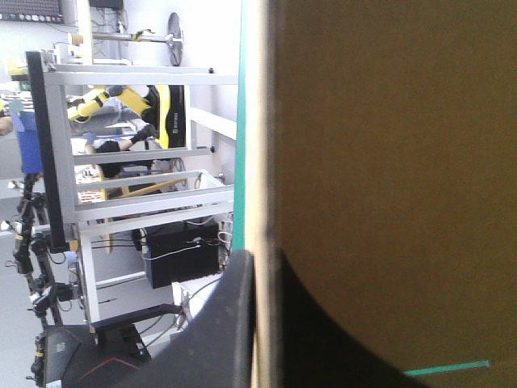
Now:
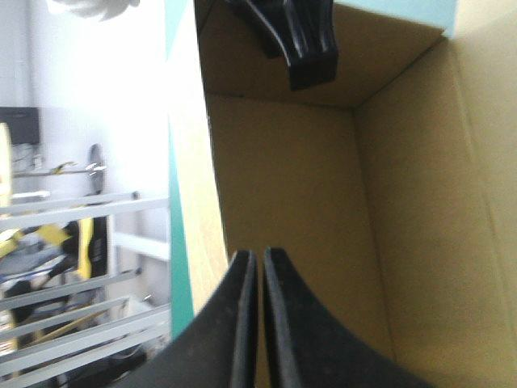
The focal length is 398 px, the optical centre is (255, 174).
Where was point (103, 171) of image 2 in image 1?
[181, 44]
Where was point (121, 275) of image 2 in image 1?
[197, 149]
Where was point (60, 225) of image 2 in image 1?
[140, 93]
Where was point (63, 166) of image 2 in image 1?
[143, 32]
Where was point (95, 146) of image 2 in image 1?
[173, 15]
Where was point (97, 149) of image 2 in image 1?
[175, 18]
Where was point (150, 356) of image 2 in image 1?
[221, 228]
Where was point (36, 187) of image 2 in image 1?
[119, 55]
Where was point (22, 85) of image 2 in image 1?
out of view
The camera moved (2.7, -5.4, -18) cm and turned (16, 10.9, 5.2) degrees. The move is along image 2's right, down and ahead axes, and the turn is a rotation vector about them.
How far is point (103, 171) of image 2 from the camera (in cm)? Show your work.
In image 1: (181, 44)
Lens distortion: small
With the camera's turn undone = (181, 44) rotated by (-16, -10.9, -5.2) degrees = (97, 166)
Shift in x = 97 - 103 = -6 px, too small to triangulate
Estimated depth ≈ 307.8 cm
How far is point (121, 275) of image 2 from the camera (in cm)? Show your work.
In image 1: (197, 149)
Lens distortion: small
With the camera's turn undone = (197, 149) rotated by (-16, -10.9, -5.2) degrees = (117, 273)
Shift in x = 117 - 121 = -4 px, too small to triangulate
Estimated depth ≈ 257.7 cm
